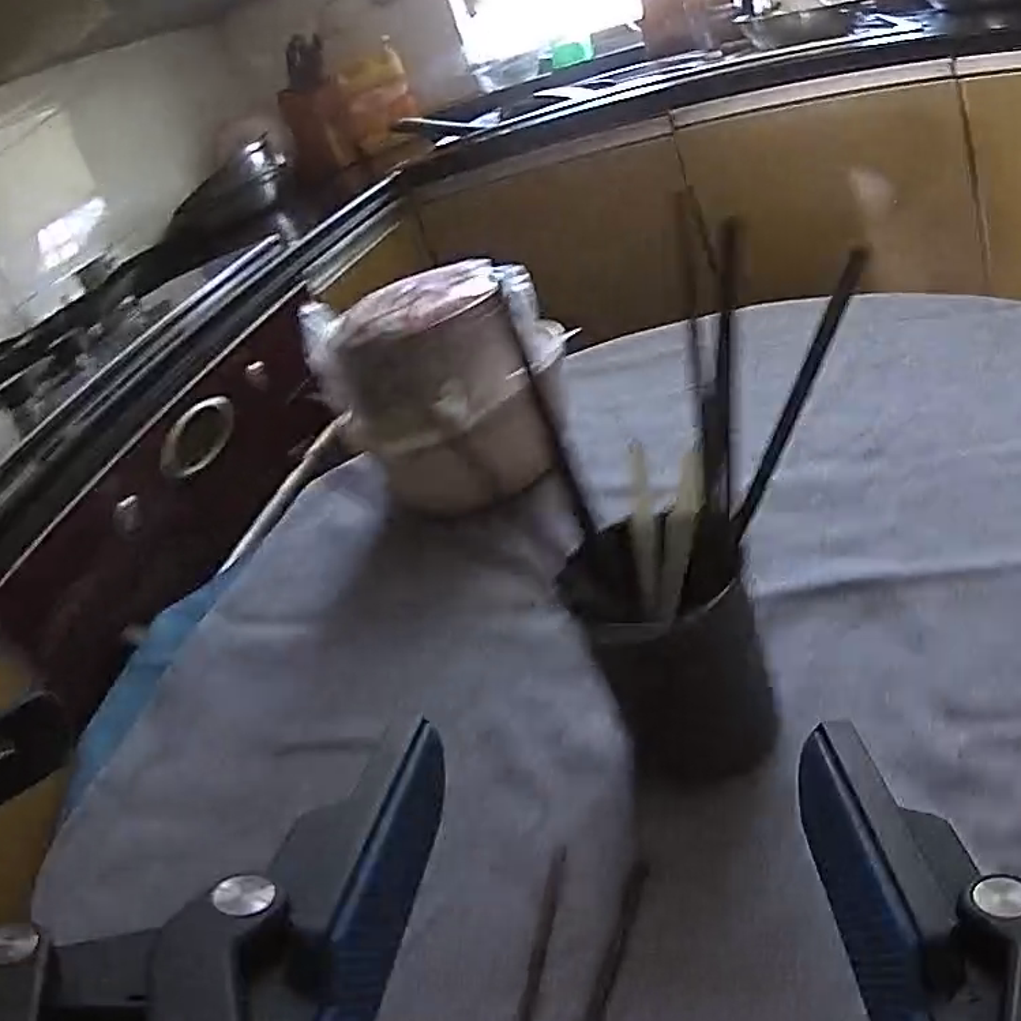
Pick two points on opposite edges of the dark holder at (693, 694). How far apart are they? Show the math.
Real span ≈ 6.5 cm
Edges: (606, 682), (754, 614)
Apparent span = √((754 - 606)² + (682 - 614)²) = 163 px
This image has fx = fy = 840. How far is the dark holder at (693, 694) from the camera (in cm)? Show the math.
Depth = focal length × real span / apparent span = 840 × 6.5 / 163 = 33.5 cm
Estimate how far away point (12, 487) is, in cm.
53.2
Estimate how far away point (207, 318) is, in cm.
76.3
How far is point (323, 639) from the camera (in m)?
0.547
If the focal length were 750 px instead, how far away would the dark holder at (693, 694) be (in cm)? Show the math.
Depth = focal length × real span / apparent span = 750 × 6.5 / 163 = 29.9 cm
